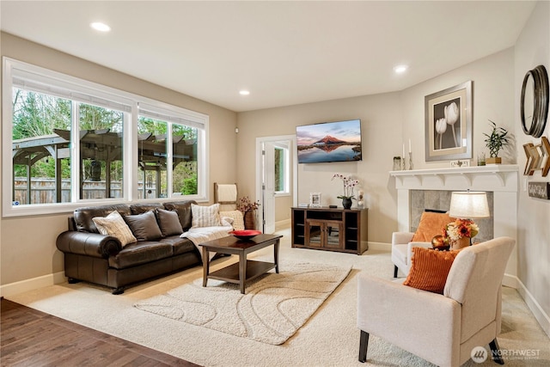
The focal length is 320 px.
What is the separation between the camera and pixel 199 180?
6.09m

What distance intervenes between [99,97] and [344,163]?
13.4 ft

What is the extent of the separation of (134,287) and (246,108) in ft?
14.0

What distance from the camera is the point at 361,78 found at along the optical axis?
189 inches

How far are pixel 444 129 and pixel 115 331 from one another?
465cm

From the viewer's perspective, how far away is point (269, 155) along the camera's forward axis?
7.07m

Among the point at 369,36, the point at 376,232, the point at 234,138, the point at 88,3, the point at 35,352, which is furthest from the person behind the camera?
the point at 234,138

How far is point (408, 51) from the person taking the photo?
3799mm

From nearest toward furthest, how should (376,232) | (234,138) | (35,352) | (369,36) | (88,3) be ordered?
(35,352) < (88,3) < (369,36) < (376,232) < (234,138)

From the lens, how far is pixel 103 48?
3686 millimetres

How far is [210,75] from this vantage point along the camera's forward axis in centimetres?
462

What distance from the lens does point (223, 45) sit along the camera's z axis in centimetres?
361

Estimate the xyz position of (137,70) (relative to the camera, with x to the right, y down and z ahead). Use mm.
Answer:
(-1934, -1579, 4441)

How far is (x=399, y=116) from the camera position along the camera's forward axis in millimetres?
5414

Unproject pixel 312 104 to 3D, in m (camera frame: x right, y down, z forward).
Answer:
(0.74, -1.55, 6.23)

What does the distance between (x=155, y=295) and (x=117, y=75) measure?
3.08 m

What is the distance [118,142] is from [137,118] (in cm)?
49

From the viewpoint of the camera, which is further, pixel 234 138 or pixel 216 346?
pixel 234 138

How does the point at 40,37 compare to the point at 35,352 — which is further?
the point at 40,37

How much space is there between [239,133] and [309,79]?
8.42 ft

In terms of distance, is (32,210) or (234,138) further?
(234,138)

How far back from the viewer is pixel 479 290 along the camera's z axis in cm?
181

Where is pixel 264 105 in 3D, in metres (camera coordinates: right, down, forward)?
(-0.22, -1.58, 6.40)
